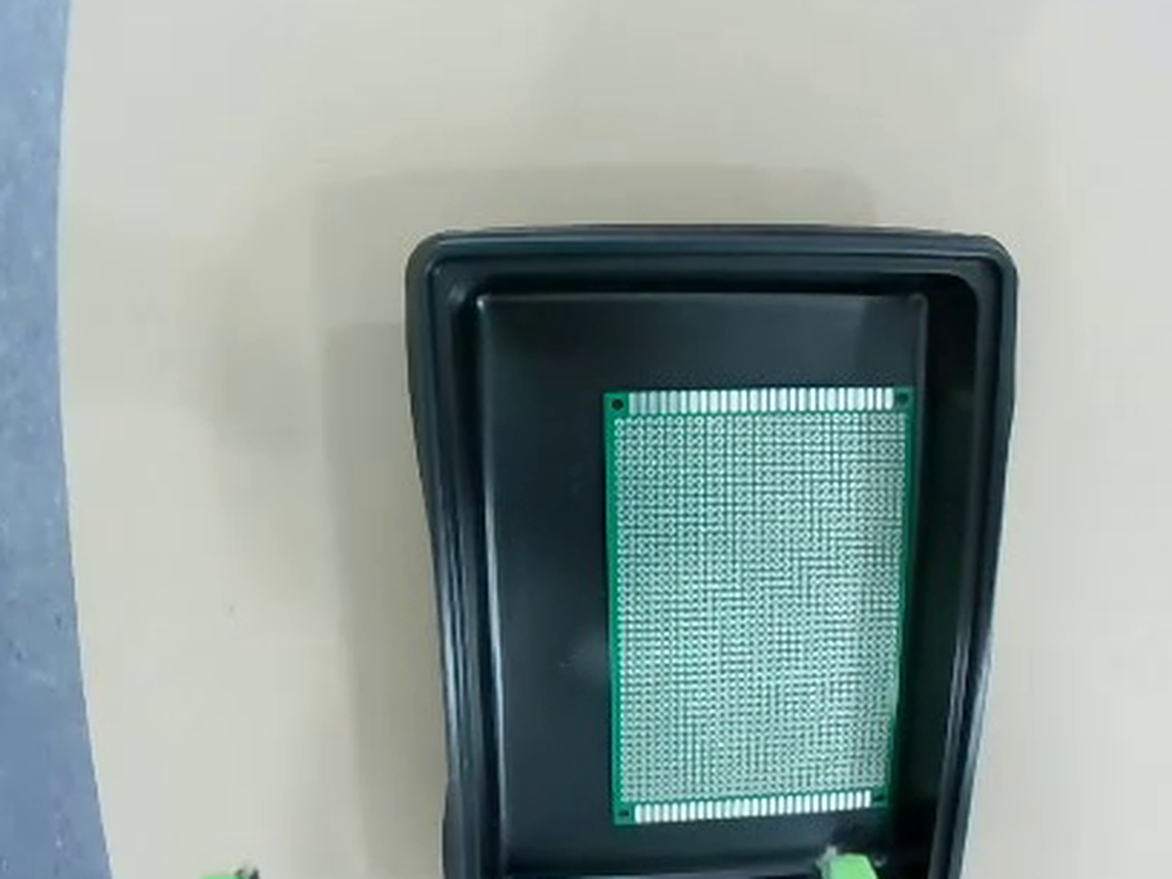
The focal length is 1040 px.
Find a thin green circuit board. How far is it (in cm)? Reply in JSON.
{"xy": [756, 504], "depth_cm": 25.7}
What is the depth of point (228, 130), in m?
0.231
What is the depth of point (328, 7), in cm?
22.3
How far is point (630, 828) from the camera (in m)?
0.282
